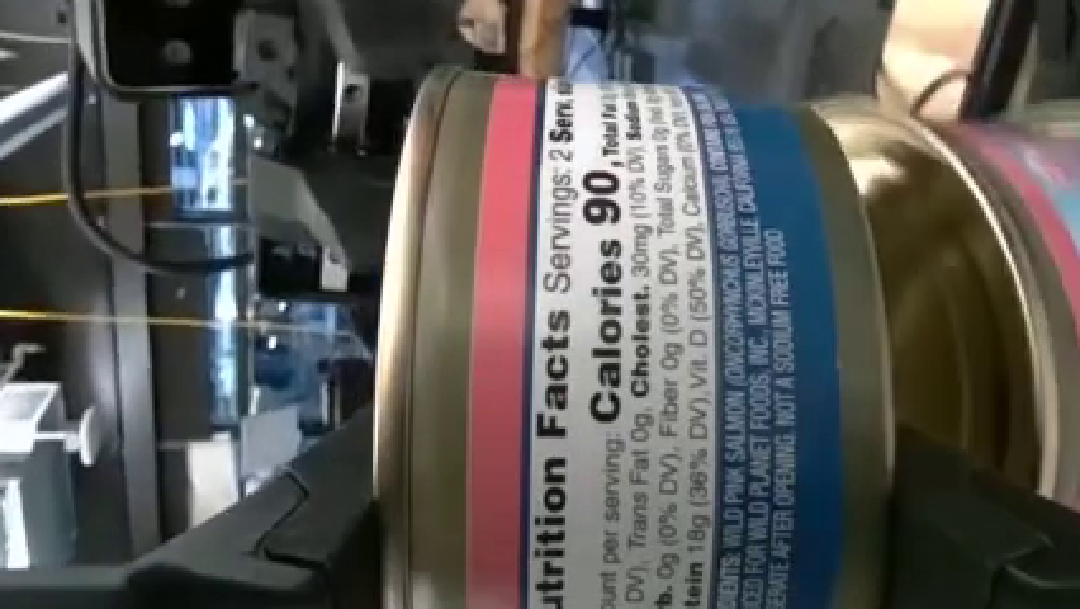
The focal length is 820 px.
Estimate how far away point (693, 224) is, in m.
0.08
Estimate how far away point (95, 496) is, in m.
4.19
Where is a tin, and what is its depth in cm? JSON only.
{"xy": [635, 417], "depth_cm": 7.0}
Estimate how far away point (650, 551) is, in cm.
7.0
